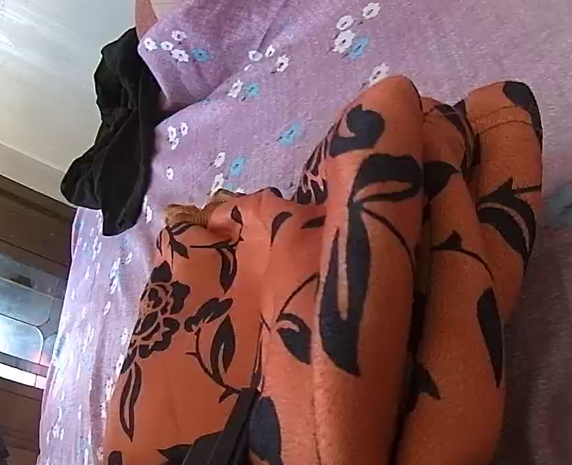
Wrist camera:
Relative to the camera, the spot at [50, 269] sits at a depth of 1.182 m.
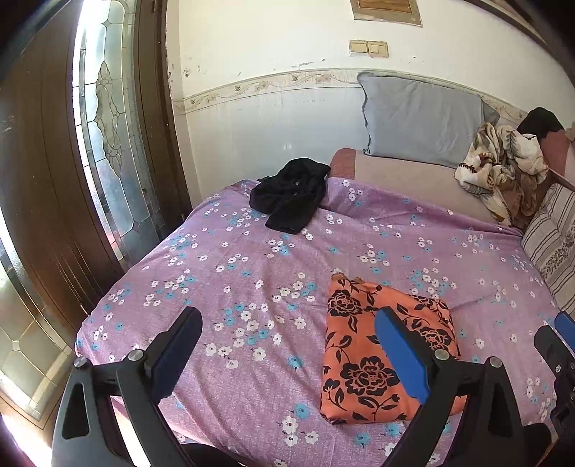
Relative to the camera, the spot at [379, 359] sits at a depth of 0.268 m.
